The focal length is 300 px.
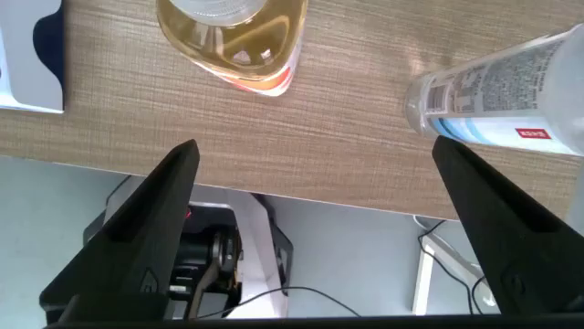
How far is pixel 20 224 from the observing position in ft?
3.365

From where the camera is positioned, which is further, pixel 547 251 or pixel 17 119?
pixel 17 119

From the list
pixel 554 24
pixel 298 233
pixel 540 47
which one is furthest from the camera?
pixel 298 233

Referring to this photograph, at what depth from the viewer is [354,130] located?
0.267m

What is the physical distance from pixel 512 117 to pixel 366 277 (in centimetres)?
109.7

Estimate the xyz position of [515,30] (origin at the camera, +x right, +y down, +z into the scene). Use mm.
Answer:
(197, -117, 262)

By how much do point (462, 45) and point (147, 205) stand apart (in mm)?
285

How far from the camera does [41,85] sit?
22.6cm

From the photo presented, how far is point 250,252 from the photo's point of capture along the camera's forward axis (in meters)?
0.838

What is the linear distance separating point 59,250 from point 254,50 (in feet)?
4.144

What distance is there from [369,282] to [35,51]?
1162 mm

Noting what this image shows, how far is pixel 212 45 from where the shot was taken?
115mm

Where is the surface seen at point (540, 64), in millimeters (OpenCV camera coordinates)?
(108, -43, 129)

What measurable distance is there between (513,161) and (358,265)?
3.039ft

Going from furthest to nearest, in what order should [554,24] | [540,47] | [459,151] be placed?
[554,24], [540,47], [459,151]

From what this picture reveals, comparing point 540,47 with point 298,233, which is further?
point 298,233

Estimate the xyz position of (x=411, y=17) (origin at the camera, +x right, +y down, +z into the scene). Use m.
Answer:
(0.103, -0.126, 0.257)

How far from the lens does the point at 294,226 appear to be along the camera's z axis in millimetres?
1090

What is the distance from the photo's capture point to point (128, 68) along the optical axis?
0.259 meters

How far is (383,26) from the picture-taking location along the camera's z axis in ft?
0.844

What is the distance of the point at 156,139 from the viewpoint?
0.874 feet

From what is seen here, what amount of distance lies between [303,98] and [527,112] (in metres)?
0.165

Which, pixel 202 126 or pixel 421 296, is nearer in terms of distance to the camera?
pixel 202 126
